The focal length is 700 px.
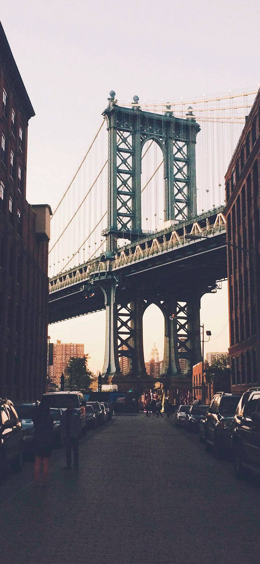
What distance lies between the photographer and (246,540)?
906 cm

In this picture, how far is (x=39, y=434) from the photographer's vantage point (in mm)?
14547

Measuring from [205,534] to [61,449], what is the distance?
16.4 m

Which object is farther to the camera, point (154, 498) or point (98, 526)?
point (154, 498)

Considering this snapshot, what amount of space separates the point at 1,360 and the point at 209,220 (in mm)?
34911

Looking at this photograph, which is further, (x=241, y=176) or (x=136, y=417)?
(x=136, y=417)

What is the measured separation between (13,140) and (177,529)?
152 feet

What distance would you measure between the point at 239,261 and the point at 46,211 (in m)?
22.9

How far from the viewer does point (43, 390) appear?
68188mm

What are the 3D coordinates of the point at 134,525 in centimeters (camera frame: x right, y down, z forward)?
(6, 349, 1002)

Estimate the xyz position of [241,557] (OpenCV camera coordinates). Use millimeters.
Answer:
(1278, 3152, 8000)

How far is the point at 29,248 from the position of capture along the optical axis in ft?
198

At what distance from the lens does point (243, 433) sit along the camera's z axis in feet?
50.3

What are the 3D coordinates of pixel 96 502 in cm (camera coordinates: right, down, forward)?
(-59, 385, 1223)

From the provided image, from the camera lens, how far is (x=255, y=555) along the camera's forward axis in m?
8.13

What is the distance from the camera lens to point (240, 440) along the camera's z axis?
1566 centimetres

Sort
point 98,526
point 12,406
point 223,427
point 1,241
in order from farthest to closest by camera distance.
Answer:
point 1,241 > point 223,427 > point 12,406 > point 98,526

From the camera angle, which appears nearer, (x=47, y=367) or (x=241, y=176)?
(x=241, y=176)

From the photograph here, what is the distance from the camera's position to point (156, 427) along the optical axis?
4453 cm

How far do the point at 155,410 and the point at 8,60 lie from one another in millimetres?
40184

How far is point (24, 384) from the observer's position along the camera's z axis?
56500mm

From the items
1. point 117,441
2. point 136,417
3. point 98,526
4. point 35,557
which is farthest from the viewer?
point 136,417

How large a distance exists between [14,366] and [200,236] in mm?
28259
